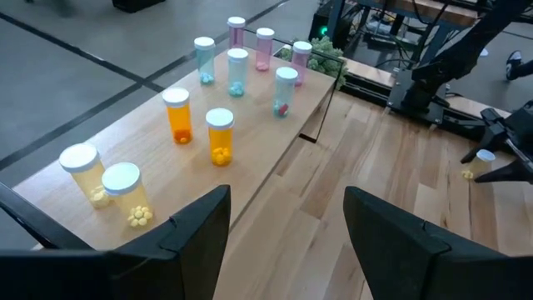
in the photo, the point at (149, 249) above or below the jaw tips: below
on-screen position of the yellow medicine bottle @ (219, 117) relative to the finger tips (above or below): above
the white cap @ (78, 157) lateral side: left
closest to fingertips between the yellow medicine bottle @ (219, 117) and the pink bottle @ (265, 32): the yellow medicine bottle
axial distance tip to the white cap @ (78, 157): 0.10 m
